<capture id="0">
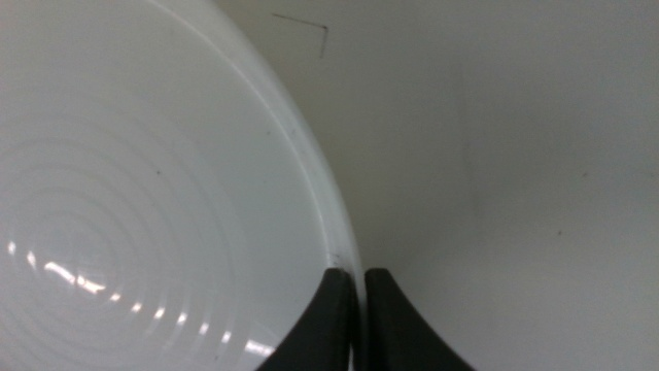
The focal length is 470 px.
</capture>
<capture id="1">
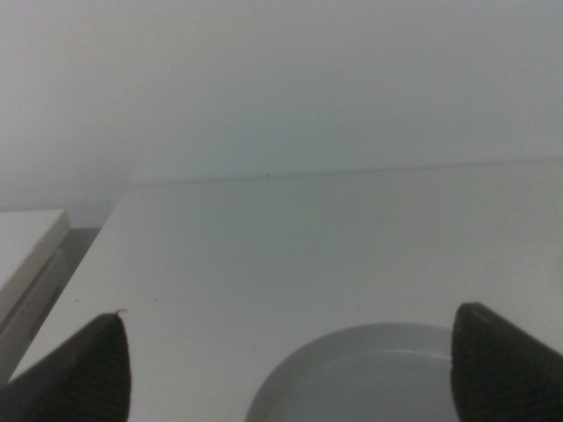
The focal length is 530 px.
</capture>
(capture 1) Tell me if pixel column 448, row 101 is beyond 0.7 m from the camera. no
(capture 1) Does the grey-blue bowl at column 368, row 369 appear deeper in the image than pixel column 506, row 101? no
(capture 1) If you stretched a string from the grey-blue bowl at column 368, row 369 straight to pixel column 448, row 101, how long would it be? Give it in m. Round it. 0.36
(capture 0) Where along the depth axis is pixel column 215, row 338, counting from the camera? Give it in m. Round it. 0.14
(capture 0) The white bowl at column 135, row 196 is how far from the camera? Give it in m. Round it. 0.13
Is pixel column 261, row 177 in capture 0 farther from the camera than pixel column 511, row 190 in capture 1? no
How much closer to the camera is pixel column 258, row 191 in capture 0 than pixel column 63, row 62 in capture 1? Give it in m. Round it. 0.45
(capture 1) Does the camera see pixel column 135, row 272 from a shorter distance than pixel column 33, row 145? yes
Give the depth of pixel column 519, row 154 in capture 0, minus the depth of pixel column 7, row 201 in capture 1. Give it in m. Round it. -0.55
